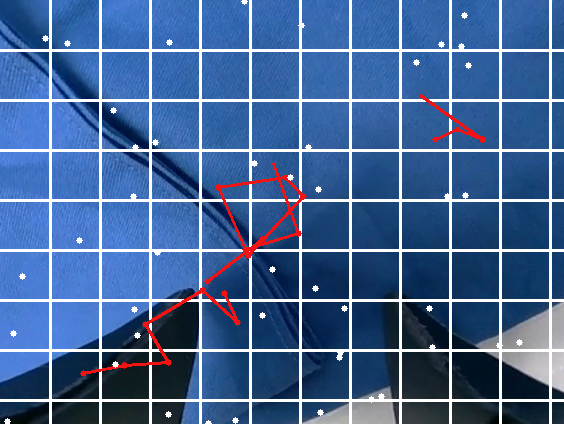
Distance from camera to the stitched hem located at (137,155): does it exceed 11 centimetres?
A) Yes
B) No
A
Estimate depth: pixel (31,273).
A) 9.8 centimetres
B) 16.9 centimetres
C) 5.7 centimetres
B
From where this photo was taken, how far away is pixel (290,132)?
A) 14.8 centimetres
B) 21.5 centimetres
A
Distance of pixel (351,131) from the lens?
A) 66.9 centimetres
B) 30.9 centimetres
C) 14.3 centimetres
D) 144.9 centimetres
C
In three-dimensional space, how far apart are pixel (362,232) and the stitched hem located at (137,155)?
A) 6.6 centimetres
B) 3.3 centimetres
A
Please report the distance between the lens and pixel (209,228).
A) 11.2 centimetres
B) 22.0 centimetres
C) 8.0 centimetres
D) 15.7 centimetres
D
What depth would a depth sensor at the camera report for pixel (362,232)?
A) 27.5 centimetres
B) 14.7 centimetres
B
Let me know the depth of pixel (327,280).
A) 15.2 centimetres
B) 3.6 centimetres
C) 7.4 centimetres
A
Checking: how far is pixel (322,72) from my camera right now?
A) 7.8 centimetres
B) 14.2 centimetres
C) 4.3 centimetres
B
